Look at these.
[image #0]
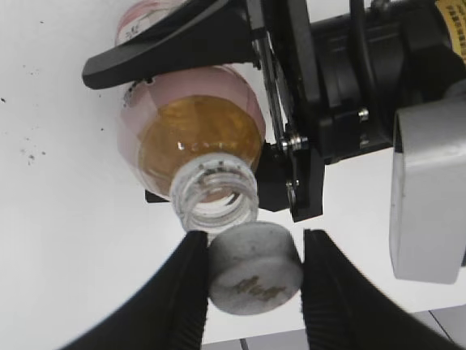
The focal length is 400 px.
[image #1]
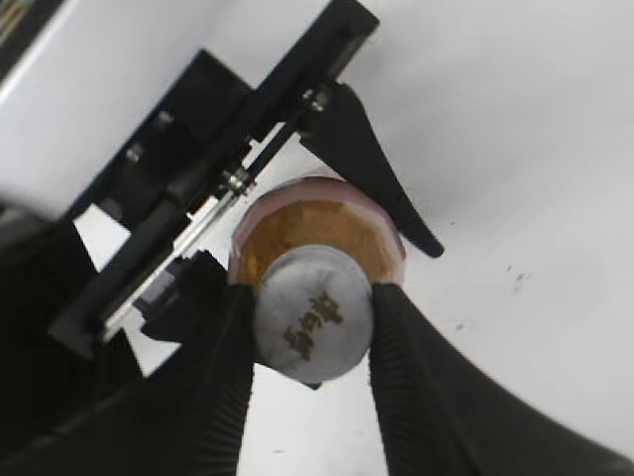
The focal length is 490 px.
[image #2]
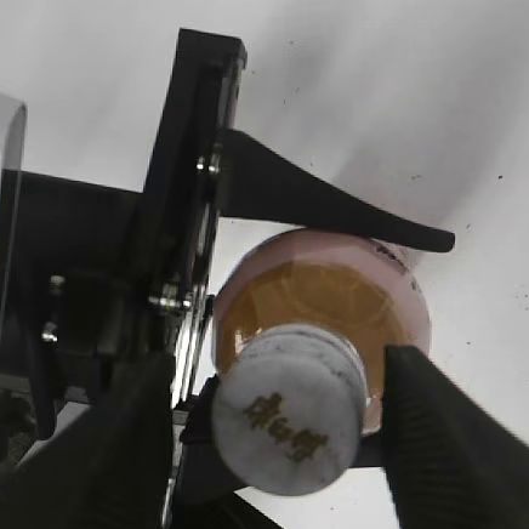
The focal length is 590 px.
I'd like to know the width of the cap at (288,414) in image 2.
Roughly 27 mm
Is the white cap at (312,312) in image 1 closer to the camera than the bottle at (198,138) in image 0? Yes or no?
Yes
